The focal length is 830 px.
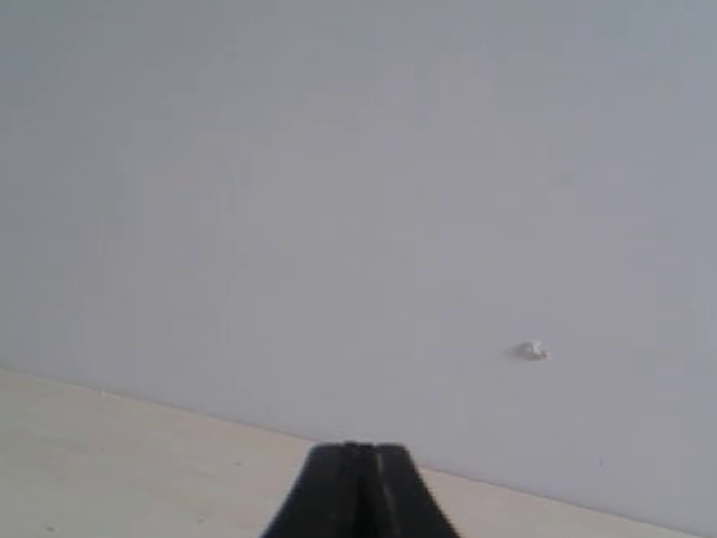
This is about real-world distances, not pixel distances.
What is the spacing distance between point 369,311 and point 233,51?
22.3 cm

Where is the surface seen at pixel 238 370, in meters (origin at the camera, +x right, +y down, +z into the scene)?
(-0.100, 0.085, 0.688)

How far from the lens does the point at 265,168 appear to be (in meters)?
0.624

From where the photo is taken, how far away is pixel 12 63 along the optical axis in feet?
2.009

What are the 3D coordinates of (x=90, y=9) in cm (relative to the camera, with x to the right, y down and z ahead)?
(-19.0, -18.4, 59.3)

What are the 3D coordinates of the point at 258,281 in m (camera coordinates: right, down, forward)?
(-0.080, 0.010, 0.658)

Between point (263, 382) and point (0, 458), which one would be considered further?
point (263, 382)

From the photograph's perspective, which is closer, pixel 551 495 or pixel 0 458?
pixel 0 458

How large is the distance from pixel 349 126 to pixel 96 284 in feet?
0.800

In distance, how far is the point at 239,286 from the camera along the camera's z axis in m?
0.661

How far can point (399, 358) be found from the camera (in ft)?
2.204

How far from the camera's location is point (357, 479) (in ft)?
0.336

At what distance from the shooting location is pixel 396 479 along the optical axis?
0.340 ft

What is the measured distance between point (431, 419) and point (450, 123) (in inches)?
9.75

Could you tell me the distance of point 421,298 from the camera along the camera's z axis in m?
0.651

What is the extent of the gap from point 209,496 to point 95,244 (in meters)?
0.220

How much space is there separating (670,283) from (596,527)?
0.211 m

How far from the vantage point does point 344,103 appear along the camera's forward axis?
602 mm

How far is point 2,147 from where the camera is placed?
2.087ft

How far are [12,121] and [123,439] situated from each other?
255 mm
